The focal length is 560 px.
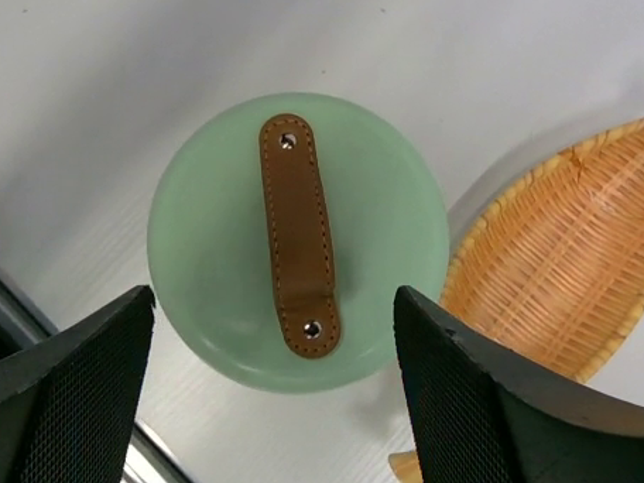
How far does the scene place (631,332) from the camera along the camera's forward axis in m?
0.363

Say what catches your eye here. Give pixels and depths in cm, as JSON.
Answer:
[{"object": "orange leaf-shaped dish", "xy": [581, 230], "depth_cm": 36.0}]

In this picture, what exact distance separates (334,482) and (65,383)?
28.7 cm

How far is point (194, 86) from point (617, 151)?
27.0cm

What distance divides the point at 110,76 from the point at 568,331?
0.334 meters

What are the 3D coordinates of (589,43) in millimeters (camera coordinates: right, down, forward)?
(182, -135, 382)

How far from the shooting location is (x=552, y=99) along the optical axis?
14.82 inches

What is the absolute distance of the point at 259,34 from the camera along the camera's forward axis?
1.205ft

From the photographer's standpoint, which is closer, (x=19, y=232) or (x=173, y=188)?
(x=173, y=188)

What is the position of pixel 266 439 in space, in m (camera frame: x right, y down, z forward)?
(-0.034, 0.121, 0.341)

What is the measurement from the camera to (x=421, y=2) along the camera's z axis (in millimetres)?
377

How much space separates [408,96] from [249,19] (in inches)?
4.74

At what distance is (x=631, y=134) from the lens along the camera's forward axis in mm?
337

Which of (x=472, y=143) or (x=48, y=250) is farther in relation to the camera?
(x=472, y=143)

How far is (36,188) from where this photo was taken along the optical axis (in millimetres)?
347

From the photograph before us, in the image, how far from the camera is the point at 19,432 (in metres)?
0.071

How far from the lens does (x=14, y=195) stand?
0.346m
